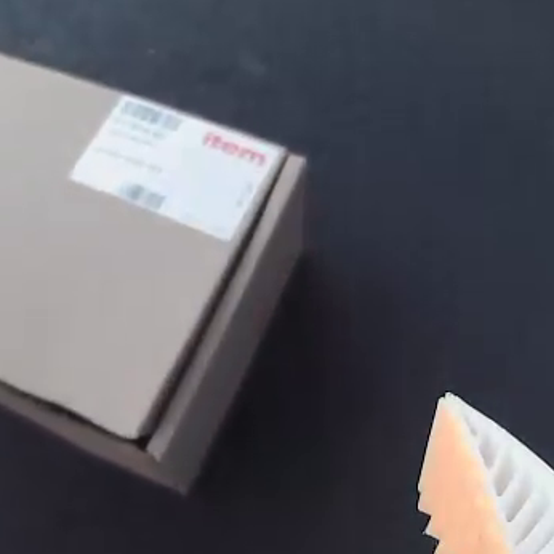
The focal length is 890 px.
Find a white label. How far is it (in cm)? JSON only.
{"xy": [176, 165], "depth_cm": 33.2}
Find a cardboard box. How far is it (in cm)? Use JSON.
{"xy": [74, 245], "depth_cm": 32.0}
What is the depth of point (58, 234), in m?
0.323
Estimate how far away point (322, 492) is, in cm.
37.1
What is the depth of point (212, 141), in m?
0.336
